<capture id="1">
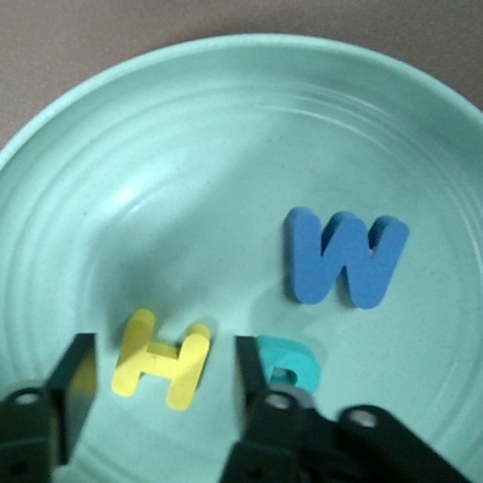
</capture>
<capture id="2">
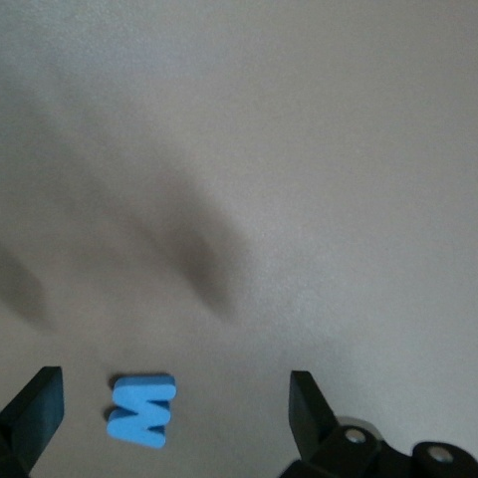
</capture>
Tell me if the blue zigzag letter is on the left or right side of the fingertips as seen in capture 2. left
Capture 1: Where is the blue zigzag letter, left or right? right
